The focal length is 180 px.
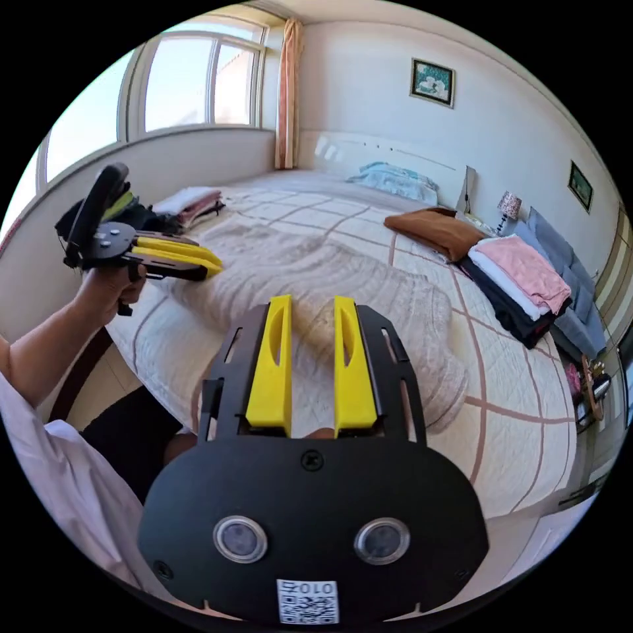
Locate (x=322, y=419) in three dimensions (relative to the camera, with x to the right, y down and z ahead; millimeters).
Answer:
(6, 106, 184)

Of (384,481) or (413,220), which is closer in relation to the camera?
(384,481)

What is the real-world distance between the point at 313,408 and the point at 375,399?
0.459 feet

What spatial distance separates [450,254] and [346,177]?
1676 millimetres

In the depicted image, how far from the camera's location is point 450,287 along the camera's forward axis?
0.391 m

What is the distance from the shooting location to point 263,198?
0.815m

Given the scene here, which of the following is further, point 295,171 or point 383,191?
point 295,171

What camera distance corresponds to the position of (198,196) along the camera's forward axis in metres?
0.521

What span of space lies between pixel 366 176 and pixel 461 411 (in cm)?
192.9

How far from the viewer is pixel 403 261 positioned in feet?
1.470

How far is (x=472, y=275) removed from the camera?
0.426m

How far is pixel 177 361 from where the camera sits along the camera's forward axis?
21.4 centimetres

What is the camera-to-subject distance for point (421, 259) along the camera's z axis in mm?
471

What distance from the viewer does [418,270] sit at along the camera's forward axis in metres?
0.426

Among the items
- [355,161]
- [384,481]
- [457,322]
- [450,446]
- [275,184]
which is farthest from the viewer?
[355,161]

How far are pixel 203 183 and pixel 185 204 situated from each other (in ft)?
3.319

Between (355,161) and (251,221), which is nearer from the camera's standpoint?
(251,221)

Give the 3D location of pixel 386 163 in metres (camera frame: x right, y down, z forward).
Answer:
(0.738, -1.673, 1.431)

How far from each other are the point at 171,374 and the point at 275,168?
239.1 cm

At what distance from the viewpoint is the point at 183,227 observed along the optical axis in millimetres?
505

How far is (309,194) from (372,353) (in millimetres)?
1091

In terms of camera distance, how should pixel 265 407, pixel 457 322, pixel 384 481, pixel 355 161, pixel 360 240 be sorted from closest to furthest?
pixel 384 481 < pixel 265 407 < pixel 457 322 < pixel 360 240 < pixel 355 161

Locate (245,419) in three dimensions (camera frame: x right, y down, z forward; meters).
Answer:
(-0.027, 0.037, 0.061)
